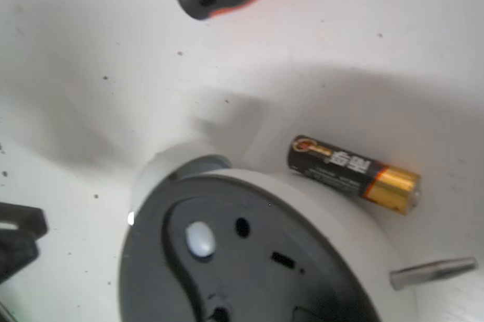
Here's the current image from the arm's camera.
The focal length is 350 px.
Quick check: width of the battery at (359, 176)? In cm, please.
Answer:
The battery at (359, 176): about 1.4cm.
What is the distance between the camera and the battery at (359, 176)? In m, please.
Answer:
About 0.129m from the camera.
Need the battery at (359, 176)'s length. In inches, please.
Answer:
My estimate is 2.0in.
